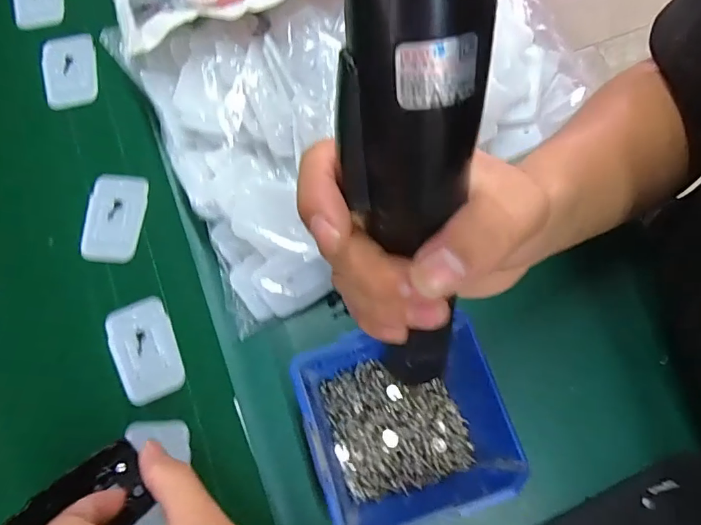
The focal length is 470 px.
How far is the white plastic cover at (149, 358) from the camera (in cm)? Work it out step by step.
Edges: (128, 305), (163, 397)
Real size ≈ 7.3 cm
Size in the image = sqrt((163 - 128)^2 + (397 - 305)^2) = 98 px
Depth = focal length * real size / size in the image = 470 * 7.3 / 98 = 35.0 cm
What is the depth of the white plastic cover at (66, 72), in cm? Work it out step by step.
Edges: (69, 36), (69, 108)
Real size ≈ 6.4 cm
Size in the image = 108 - 36 = 72 px
Depth = focal length * real size / size in the image = 470 * 6.4 / 72 = 41.8 cm
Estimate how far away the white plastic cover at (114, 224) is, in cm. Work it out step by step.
Edges: (122, 175), (106, 263)
Real size ≈ 7.2 cm
Size in the image = sqrt((122 - 106)^2 + (263 - 175)^2) = 89 px
Depth = focal length * real size / size in the image = 470 * 7.2 / 89 = 38.0 cm
